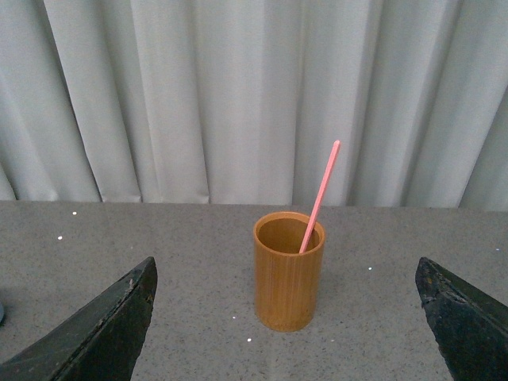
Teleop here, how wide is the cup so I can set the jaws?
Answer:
The breadth of the cup is about 7.5 cm.
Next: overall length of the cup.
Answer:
Measured end to end, the cup is approximately 14.8 cm.
